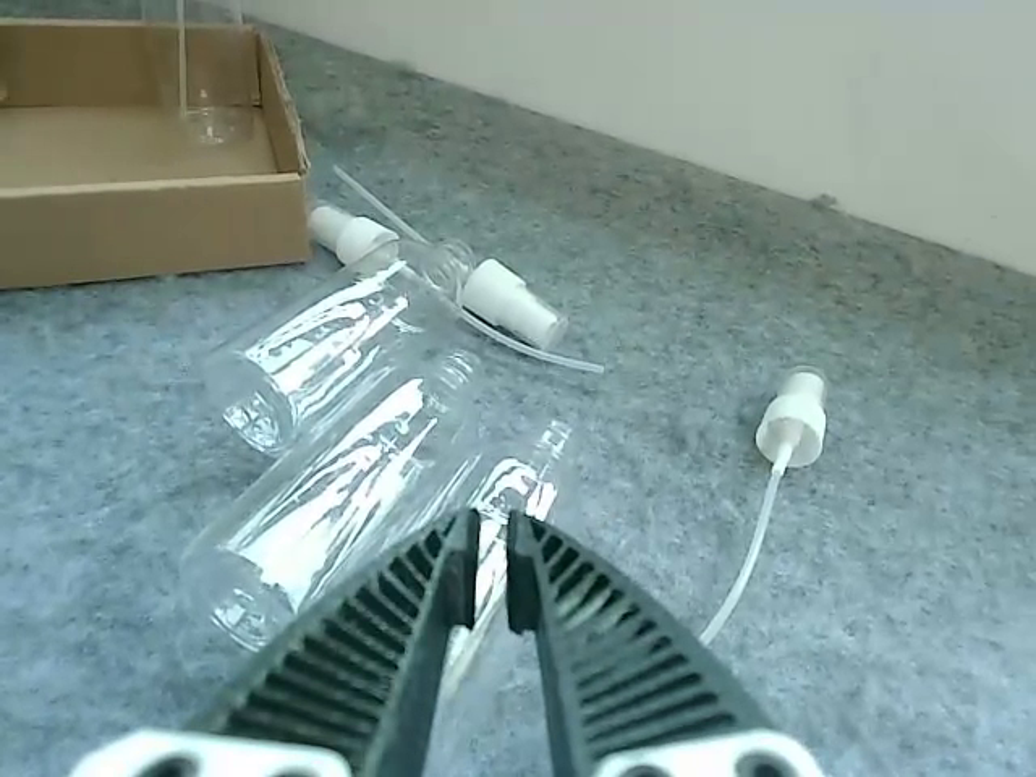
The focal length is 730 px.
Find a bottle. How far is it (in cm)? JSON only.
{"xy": [282, 376], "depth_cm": 22.3}
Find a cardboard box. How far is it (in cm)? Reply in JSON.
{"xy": [114, 193], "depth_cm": 25.4}
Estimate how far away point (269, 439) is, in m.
0.236
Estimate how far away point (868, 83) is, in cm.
37.4
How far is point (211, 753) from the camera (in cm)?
6.9
